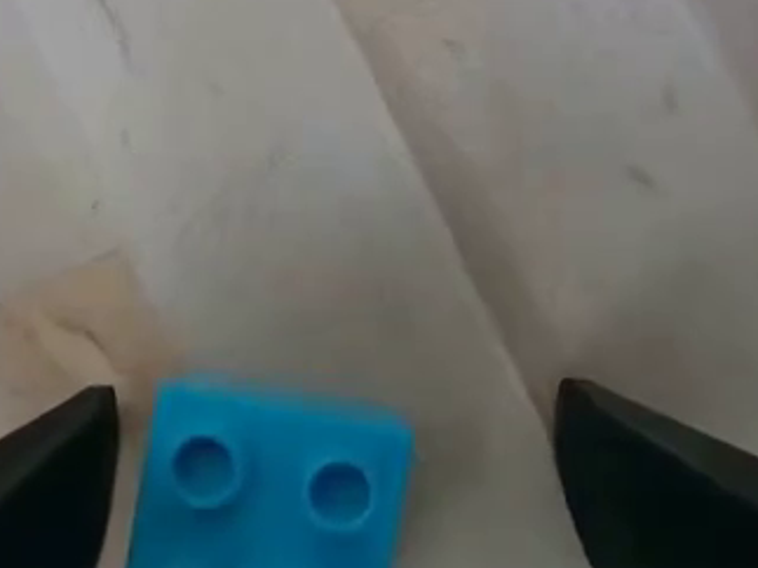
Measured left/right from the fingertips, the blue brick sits 1.0 centimetres left.
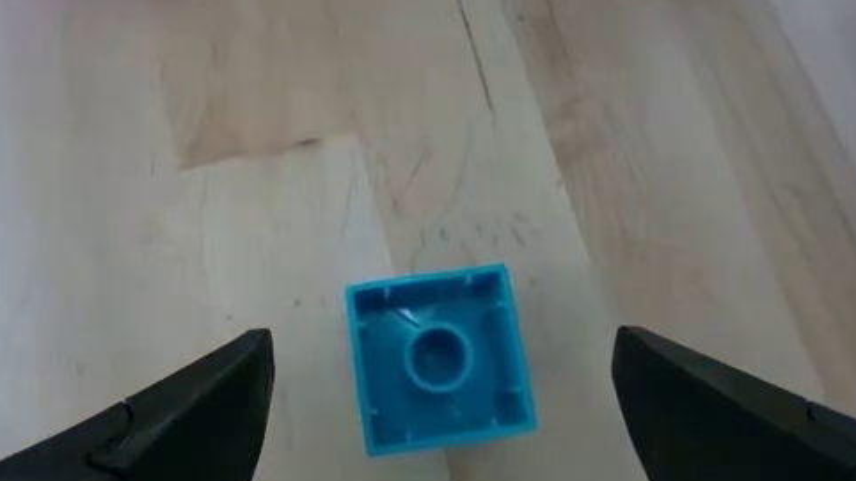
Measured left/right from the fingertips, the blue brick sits 0.1 centimetres left.
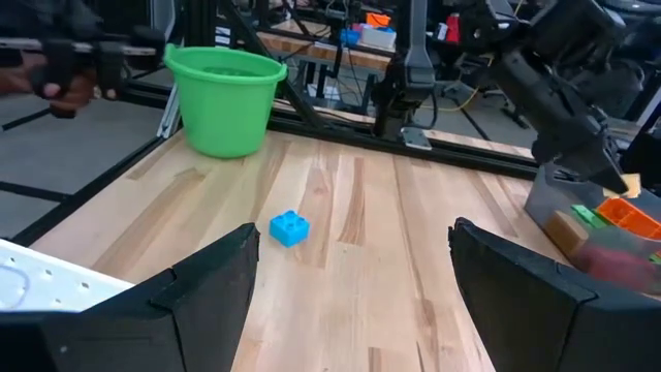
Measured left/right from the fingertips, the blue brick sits 5.5 centimetres left.
